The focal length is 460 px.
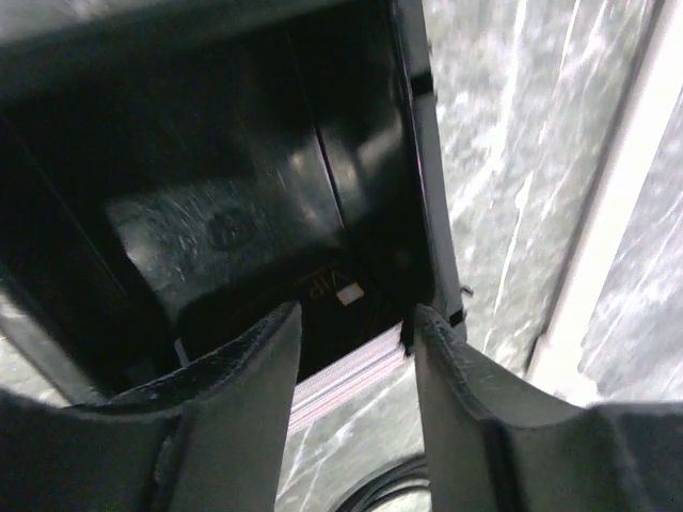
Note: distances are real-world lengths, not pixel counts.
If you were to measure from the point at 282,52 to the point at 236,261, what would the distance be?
9.0 centimetres

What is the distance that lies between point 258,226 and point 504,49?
5.95 inches

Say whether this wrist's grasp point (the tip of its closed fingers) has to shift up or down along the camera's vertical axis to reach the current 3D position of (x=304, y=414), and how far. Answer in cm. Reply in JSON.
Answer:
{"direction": "down", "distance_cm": 4.7}

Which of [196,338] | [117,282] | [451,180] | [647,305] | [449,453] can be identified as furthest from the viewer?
[647,305]

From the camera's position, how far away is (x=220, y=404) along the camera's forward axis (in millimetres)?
79

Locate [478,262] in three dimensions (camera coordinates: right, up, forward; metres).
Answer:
(0.087, -0.004, 0.287)

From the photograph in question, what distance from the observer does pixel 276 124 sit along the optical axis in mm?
192

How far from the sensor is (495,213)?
27.5cm

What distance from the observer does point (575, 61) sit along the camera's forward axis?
252 millimetres

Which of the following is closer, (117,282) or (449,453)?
(449,453)

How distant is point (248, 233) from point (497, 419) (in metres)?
0.163

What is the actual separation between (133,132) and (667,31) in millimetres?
288

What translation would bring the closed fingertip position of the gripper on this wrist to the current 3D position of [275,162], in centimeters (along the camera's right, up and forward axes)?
(-3.3, 5.8, 5.0)

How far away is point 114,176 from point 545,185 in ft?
0.789

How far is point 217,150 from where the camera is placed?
0.186 metres

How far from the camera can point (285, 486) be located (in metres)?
0.294

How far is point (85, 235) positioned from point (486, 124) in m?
0.194

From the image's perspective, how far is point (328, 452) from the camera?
11.75 inches

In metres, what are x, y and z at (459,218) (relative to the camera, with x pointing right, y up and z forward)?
(0.069, 0.022, 0.263)

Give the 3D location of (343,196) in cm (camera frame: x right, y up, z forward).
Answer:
(0.1, 2.7, 21.1)

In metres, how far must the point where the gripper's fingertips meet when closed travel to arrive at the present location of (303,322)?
0.062

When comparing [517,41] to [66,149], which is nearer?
[66,149]

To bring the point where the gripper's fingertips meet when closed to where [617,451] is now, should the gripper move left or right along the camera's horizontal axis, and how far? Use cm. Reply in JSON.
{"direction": "right", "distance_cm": 1.6}

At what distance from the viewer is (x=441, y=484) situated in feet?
0.321

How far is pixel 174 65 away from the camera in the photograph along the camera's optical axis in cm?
16.7

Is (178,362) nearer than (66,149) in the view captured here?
No

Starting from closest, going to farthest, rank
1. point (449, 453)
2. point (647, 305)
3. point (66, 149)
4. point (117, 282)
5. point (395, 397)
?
point (449, 453), point (66, 149), point (117, 282), point (395, 397), point (647, 305)
